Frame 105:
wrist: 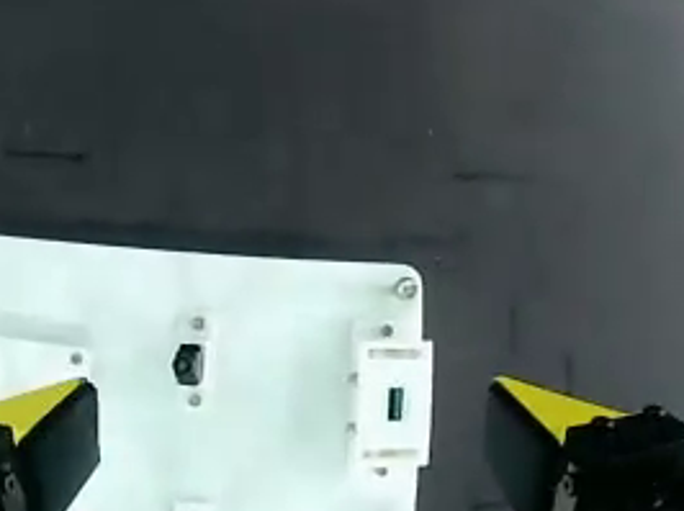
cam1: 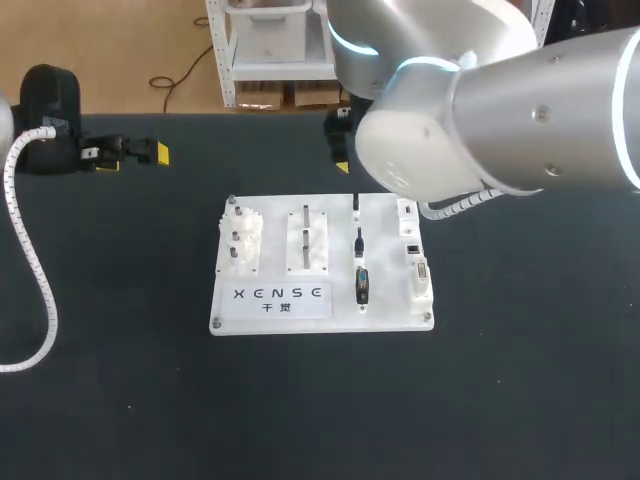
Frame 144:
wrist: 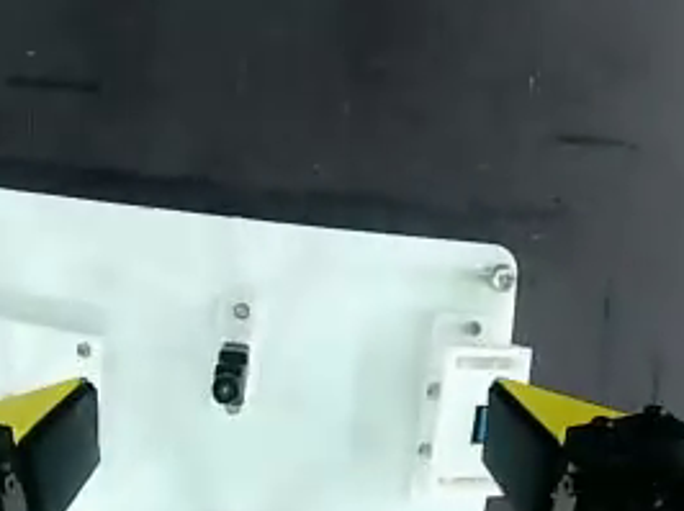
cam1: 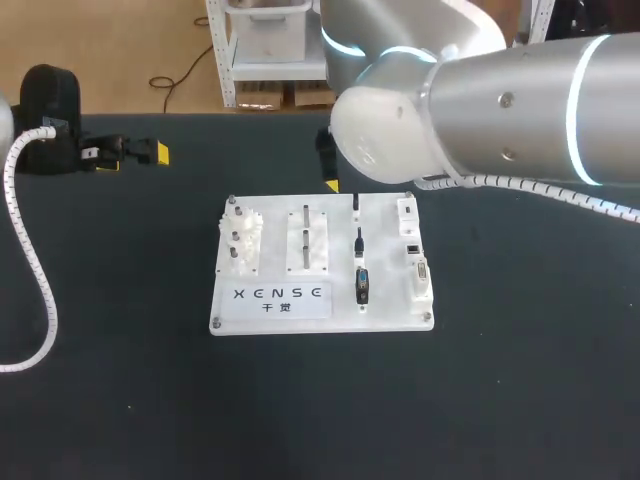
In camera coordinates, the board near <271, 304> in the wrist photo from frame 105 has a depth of 0.225m.
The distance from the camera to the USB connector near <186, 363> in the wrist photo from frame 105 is 0.199m.
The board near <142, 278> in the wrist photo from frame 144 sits 0.169m from the camera.
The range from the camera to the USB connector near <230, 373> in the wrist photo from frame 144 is 0.149m.
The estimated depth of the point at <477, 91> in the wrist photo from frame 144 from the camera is 0.196m.
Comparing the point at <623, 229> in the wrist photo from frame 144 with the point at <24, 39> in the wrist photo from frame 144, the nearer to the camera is the point at <24, 39> in the wrist photo from frame 144.
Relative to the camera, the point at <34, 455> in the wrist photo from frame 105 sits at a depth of 0.071m.
